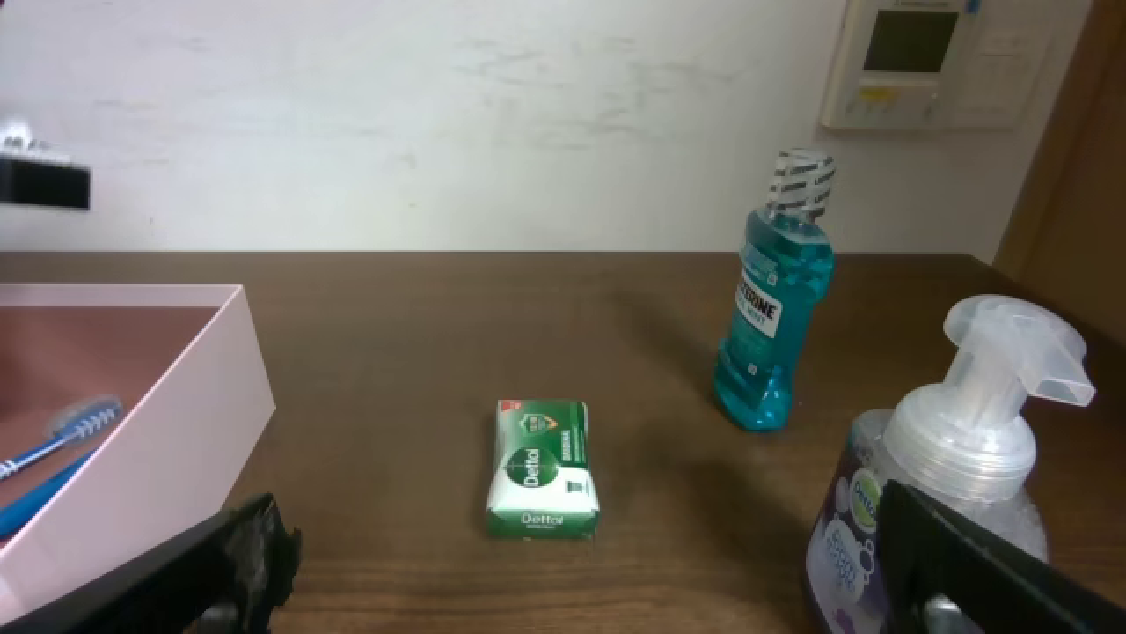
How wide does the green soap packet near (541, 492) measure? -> The span of the green soap packet near (541, 492) from edge to edge is 0.049 m.
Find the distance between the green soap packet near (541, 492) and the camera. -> The camera is separated from the green soap packet near (541, 492) by 0.289 m.
